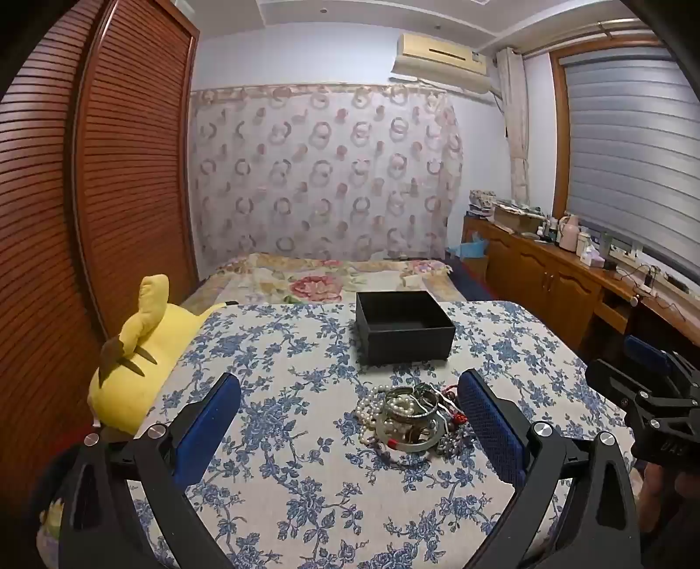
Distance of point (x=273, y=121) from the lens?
175.5 cm
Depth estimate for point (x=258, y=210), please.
205.2 cm
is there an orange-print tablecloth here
no
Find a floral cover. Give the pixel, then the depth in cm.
(x=324, y=276), 140.6 cm
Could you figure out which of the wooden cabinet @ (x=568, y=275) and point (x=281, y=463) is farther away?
the wooden cabinet @ (x=568, y=275)
